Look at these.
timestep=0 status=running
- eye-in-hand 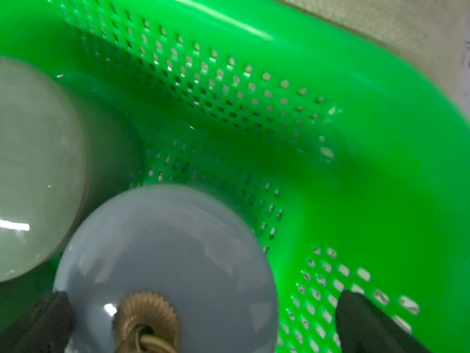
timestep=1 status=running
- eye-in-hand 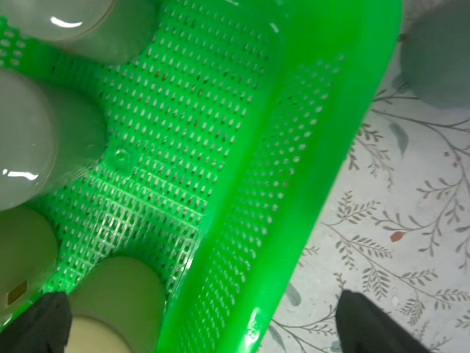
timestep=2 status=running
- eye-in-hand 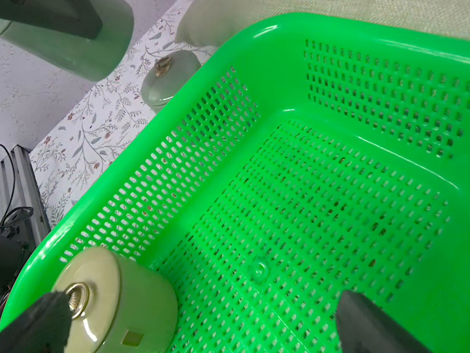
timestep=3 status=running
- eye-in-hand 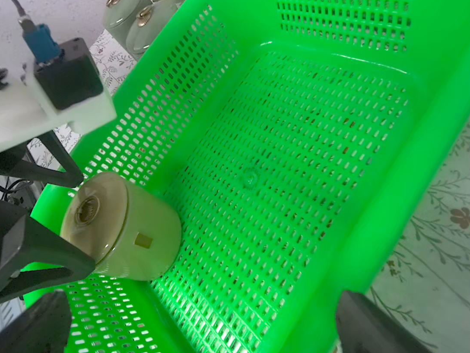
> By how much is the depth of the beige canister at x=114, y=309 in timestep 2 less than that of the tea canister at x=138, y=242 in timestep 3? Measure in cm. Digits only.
3.9
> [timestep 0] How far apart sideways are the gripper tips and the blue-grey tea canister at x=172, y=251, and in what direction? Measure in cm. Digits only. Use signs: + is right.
-1.1
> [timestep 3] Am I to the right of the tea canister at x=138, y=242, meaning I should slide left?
yes
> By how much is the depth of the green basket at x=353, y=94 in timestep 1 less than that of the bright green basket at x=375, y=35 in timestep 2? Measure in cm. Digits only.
7.0
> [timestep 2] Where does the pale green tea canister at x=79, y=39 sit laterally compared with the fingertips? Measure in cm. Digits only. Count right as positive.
-9.5
